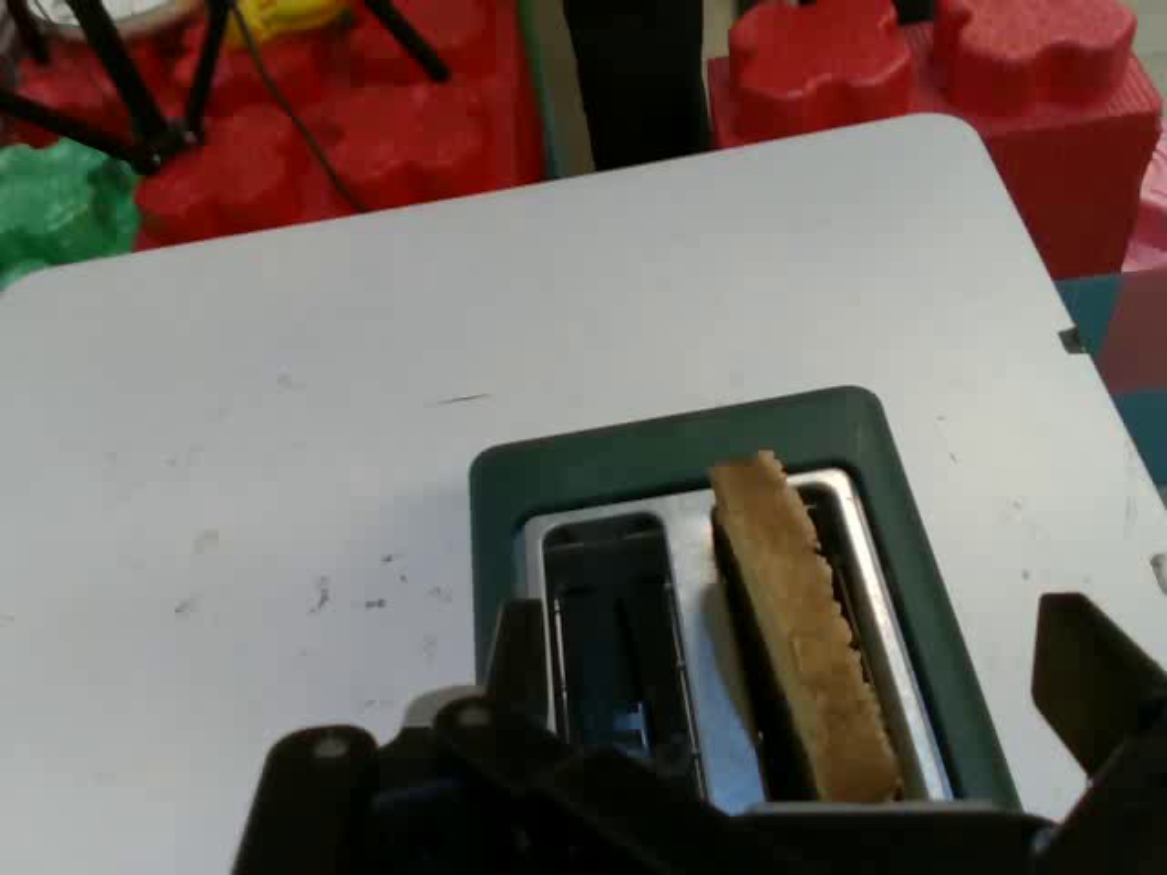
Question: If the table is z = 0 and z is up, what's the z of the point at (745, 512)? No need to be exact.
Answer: 21 centimetres

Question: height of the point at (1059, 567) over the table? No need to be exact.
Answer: 0 centimetres

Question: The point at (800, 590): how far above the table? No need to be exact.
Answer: 21 centimetres

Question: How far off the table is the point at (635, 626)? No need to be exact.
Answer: 11 centimetres

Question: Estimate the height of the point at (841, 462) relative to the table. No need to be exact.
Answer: 16 centimetres

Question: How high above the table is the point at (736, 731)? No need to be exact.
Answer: 16 centimetres

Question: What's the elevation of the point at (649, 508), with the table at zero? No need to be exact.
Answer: 16 centimetres

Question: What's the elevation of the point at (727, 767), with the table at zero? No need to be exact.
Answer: 16 centimetres

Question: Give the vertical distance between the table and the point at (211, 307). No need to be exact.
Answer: 0 centimetres

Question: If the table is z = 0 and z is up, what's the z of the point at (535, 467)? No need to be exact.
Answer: 16 centimetres

